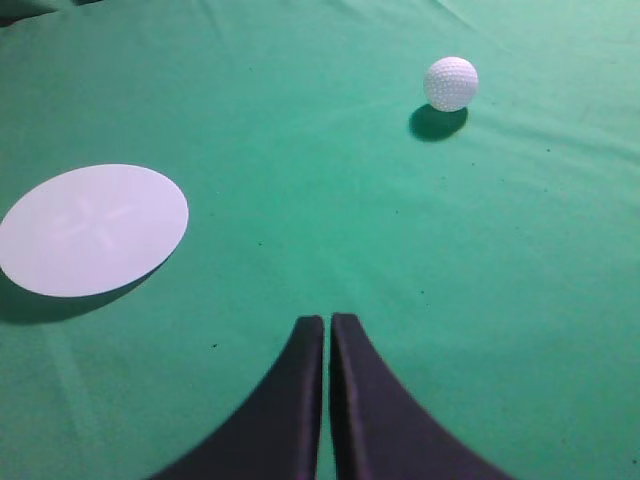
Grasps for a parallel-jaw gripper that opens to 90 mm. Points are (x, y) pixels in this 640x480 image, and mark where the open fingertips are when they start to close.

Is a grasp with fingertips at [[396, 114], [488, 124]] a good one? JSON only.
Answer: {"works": false, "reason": "slips"}

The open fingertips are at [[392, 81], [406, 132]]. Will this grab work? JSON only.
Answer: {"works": false, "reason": "misses"}

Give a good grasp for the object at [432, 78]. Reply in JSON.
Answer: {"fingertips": [[404, 95], [493, 104]]}

